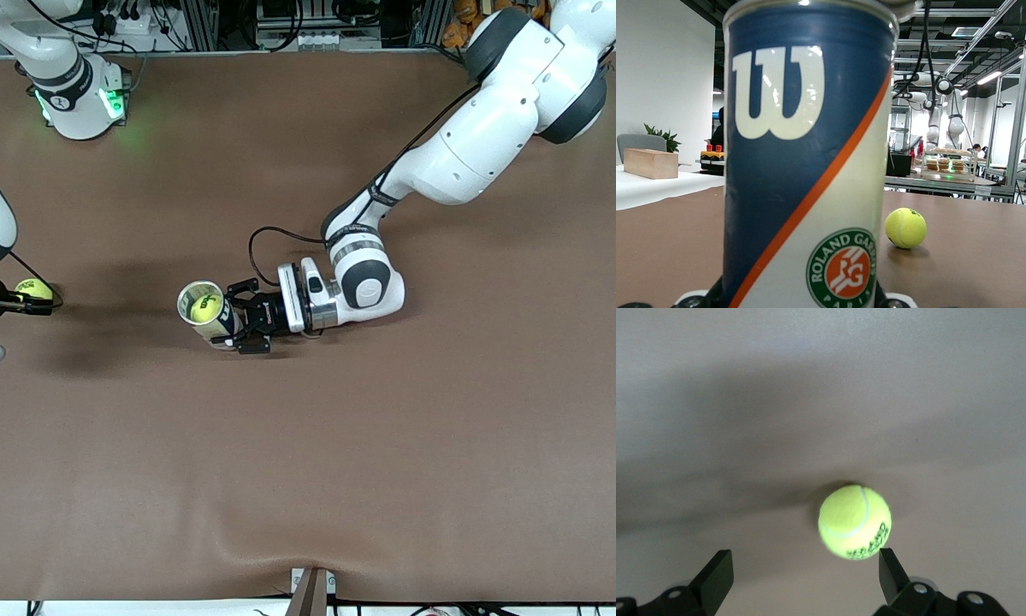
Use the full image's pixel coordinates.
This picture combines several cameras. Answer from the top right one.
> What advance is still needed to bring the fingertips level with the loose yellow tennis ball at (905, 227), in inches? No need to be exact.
12 inches from the fingertips.
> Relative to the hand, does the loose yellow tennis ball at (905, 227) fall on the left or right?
Right, judging by the image.
